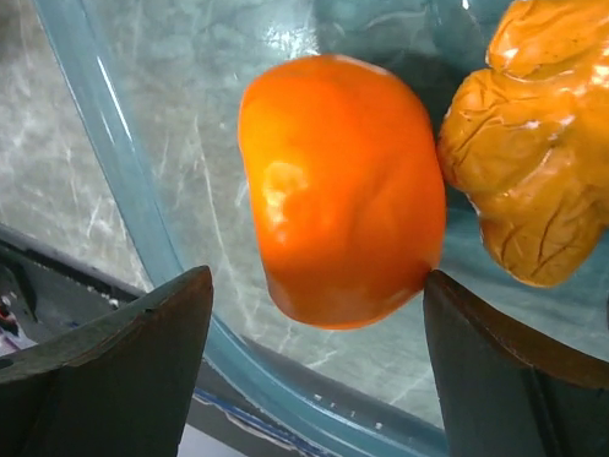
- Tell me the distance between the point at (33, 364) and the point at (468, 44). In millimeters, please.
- 145 mm
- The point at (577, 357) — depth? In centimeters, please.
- 8.0 cm
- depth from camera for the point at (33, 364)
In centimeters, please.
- 7.8 cm
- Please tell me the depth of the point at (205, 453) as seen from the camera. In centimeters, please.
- 44.0 cm
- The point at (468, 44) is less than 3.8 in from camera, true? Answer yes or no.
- No
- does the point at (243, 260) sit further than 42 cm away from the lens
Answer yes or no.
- No
